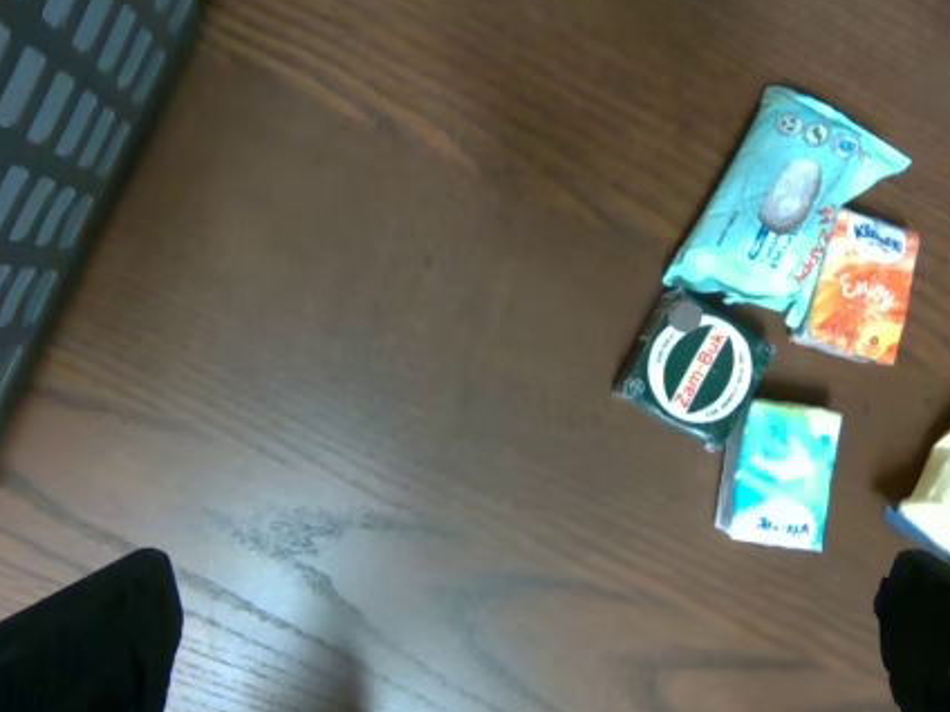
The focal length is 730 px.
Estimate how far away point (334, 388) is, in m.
0.379
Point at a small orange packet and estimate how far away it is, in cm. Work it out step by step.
Location: (854, 323)
Edges: (844, 353), (882, 222)
Span in pixels = sqrt((882 - 844)**2 + (353 - 222)**2) = 136 px
Physical span ~ 7.2 cm
Depth = focal length * physical span / span in pixels = 730 * 7.2 / 136 = 38.6 cm
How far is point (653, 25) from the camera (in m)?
0.401
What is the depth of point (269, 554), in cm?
37.5
